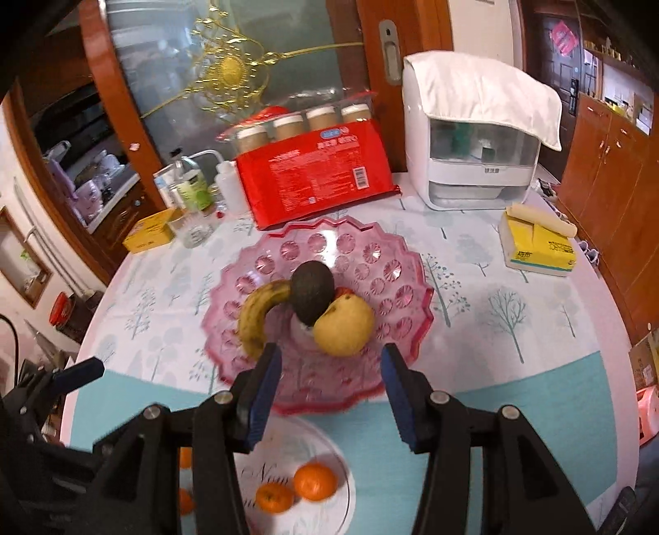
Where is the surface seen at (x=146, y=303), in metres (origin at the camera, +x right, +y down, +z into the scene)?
(-0.391, 0.042, 0.428)

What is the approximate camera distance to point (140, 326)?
1.282 ft

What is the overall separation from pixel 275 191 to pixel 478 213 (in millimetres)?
394

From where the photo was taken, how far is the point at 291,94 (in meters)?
0.455

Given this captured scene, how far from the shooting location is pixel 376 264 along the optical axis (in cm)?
34.0

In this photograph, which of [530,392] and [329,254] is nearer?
[530,392]

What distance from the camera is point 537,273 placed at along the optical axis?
12.47 inches

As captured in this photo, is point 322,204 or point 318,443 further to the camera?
point 322,204

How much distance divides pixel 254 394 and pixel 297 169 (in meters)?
0.416

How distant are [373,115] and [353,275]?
0.319 metres

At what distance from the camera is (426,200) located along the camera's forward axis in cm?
43.2

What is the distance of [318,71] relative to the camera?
41.4cm

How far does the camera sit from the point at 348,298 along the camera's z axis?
280mm

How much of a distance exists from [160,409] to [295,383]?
0.202m

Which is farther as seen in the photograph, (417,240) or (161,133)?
(161,133)

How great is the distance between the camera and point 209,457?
4.9cm

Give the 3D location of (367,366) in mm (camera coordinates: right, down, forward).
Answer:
(39, 88, 254)

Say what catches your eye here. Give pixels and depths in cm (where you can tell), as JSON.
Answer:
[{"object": "banana", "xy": [257, 317], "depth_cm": 29.5}, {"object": "dark avocado", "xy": [312, 292], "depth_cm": 30.0}, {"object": "yellow pear", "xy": [346, 325], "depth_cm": 26.0}, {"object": "pink glass bowl", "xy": [396, 255]}, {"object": "small red fruit", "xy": [341, 291]}, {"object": "white plate", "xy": [325, 461], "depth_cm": 22.6}]
